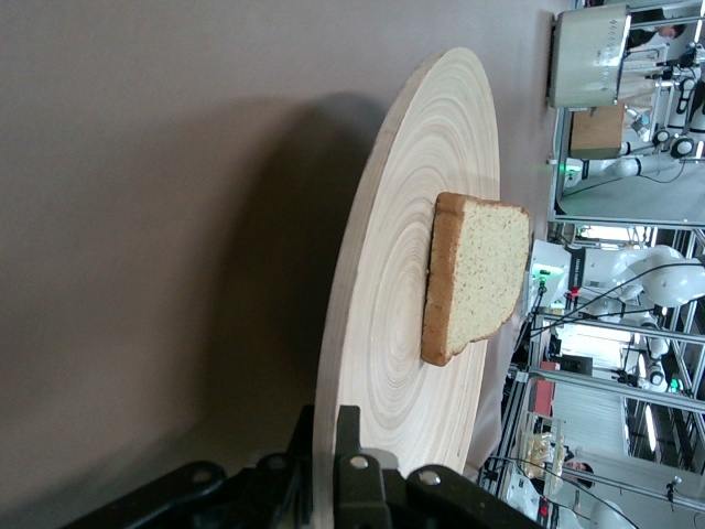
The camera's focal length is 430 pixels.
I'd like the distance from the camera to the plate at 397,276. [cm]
Maybe 23.7 cm.

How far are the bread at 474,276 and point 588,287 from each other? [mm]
Looks like 1080 mm.

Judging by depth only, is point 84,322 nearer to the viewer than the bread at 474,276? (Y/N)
Y

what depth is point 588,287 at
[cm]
About 120.2 cm.

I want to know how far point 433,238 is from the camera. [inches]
I'd say 10.6 in.

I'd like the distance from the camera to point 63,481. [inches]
It's 4.5 in away.

